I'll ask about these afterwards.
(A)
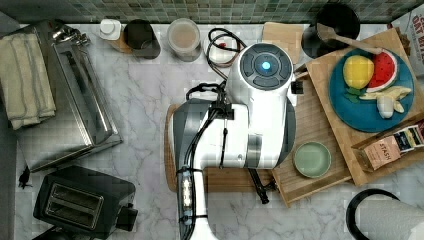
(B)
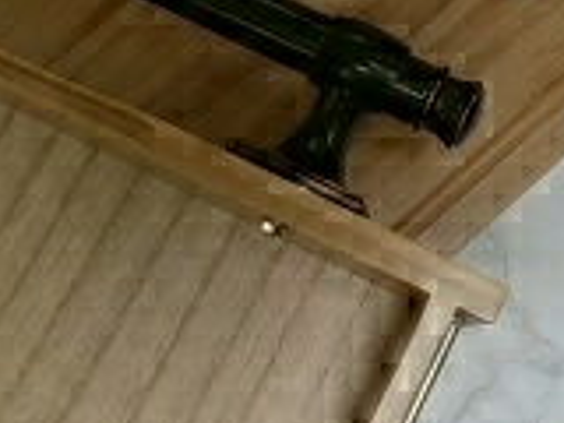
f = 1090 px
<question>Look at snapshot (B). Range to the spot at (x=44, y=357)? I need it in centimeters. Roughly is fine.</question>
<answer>42 centimeters</answer>
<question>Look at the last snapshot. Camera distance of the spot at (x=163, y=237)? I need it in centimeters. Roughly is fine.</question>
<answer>42 centimeters</answer>
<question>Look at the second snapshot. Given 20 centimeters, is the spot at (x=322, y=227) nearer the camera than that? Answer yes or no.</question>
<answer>no</answer>
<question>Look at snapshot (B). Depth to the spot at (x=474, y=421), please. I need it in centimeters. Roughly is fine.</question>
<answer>44 centimeters</answer>
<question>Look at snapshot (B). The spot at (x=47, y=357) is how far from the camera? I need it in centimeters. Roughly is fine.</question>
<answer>42 centimeters</answer>
